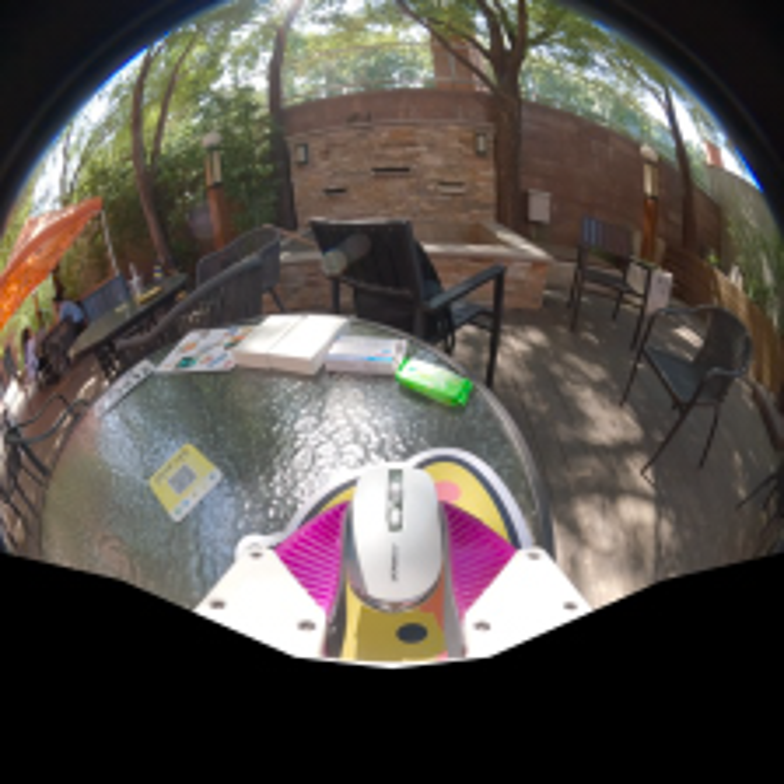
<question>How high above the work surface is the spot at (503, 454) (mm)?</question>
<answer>It's 0 mm up.</answer>
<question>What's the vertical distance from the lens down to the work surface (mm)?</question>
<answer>The camera is at 236 mm.</answer>
